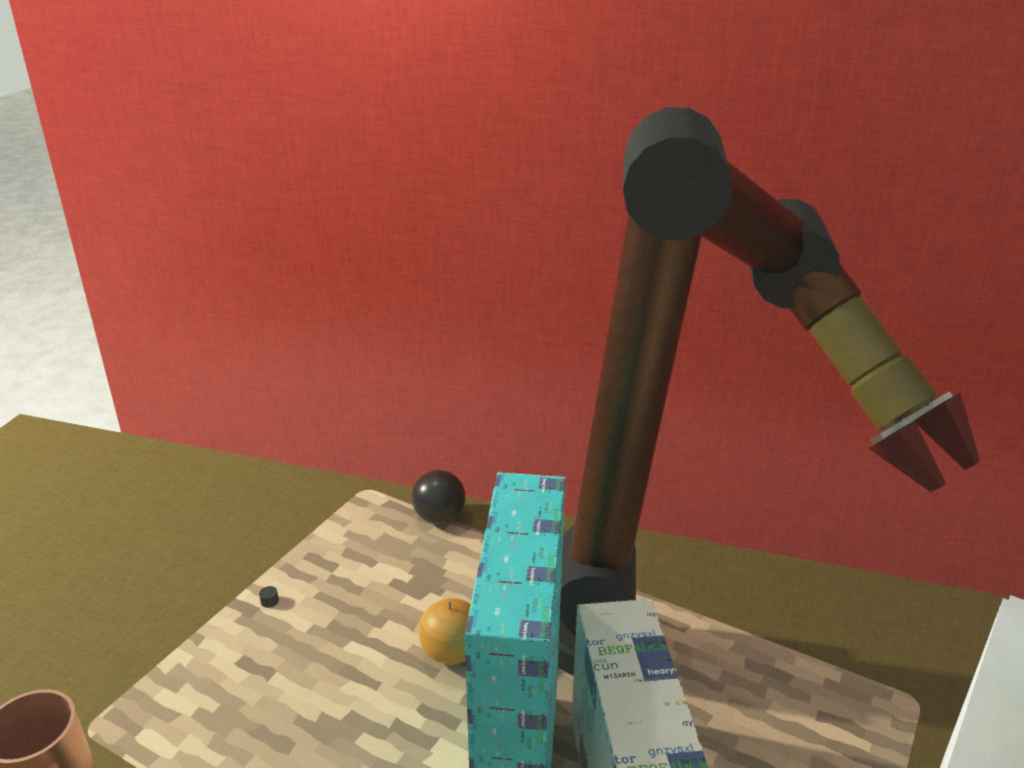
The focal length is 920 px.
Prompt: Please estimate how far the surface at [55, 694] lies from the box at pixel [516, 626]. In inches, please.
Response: 17.2

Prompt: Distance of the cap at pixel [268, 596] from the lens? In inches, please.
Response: 39.9

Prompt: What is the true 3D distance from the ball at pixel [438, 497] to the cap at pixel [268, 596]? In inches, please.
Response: 8.8

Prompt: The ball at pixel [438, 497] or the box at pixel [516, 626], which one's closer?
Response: box

